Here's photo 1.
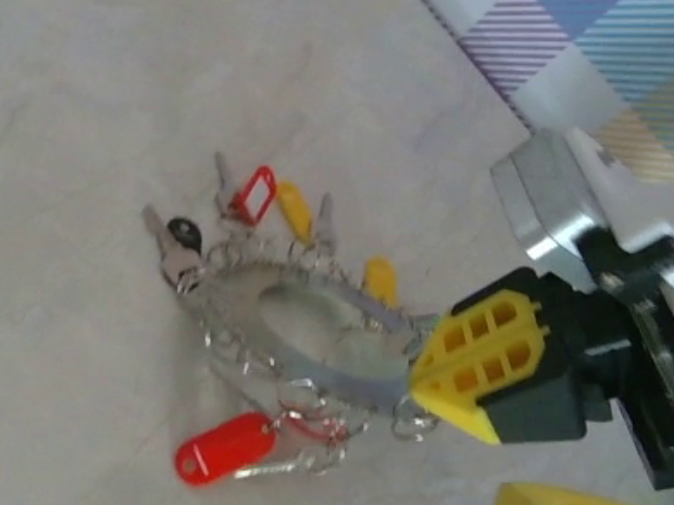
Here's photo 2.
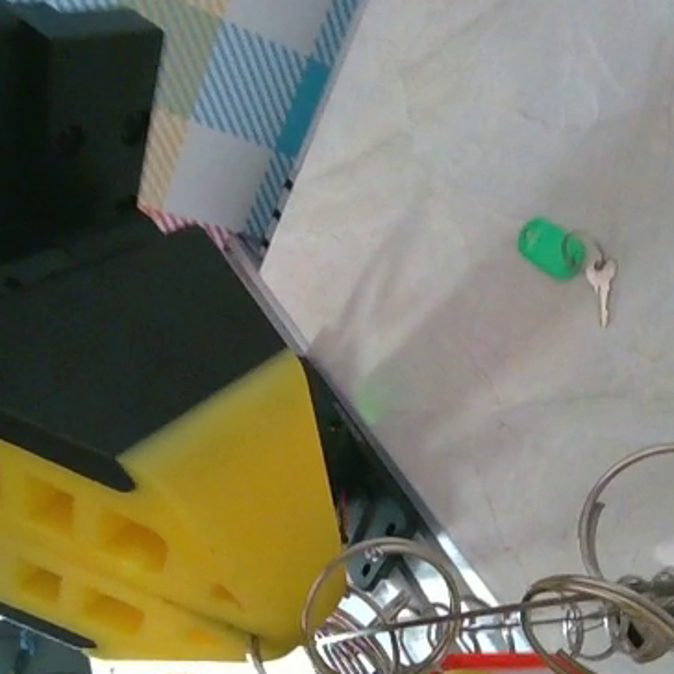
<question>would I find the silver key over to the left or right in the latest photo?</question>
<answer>Right</answer>
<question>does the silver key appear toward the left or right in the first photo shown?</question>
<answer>Left</answer>
